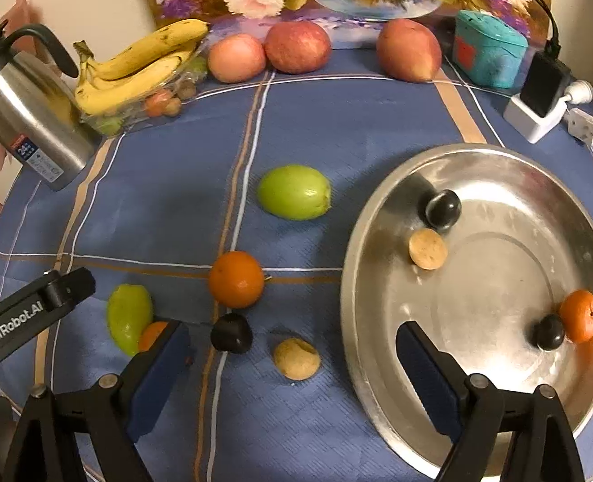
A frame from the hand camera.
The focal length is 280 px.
Input: I'm checking: the point at x=135, y=340 further than 30 cm from the camera? Answer yes or no.
Output: no
Input: At what distance from the camera does the point at x=488, y=349 appear? Reply in plain English.
Output: Measured from the camera, the point at x=488, y=349 is 13.9 cm away.
Input: Which one's nearer, the point at x=193, y=229 or the point at x=464, y=383? Reply in plain English.
Output: Comparing the point at x=193, y=229 and the point at x=464, y=383, the smaller distance from the camera belongs to the point at x=464, y=383.
Input: What's the 3D distance the point at x=363, y=163 to the point at x=135, y=340? Reply in plain English.
Output: The vector from the point at x=363, y=163 to the point at x=135, y=340 has a length of 21.5 cm.
